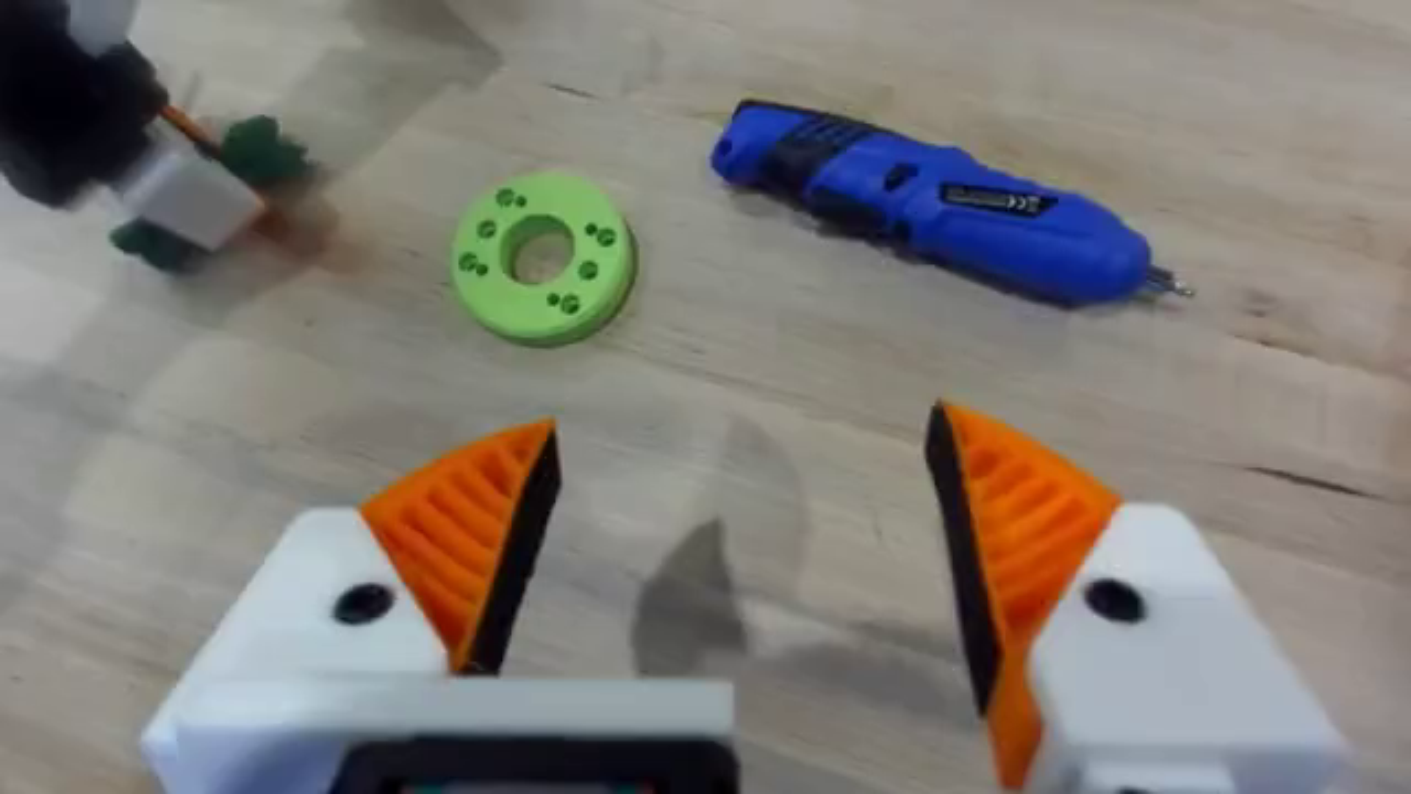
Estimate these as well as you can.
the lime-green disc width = 9 centimeters
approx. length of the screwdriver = 24 centimeters
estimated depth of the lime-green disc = 39 centimeters
